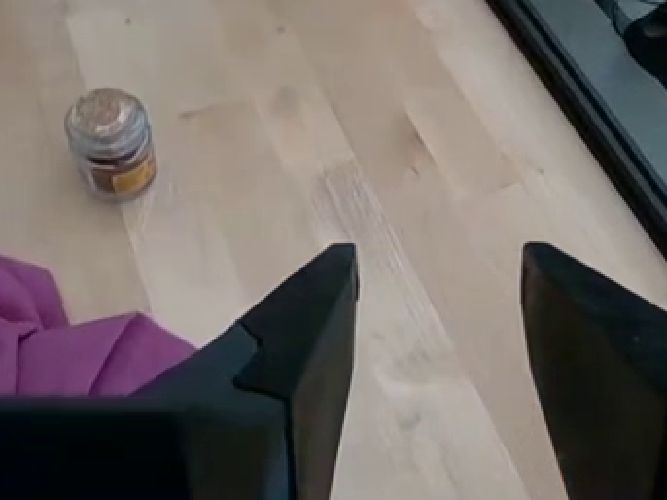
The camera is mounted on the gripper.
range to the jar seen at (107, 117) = 30.8 cm
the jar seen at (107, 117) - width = 3.9 cm
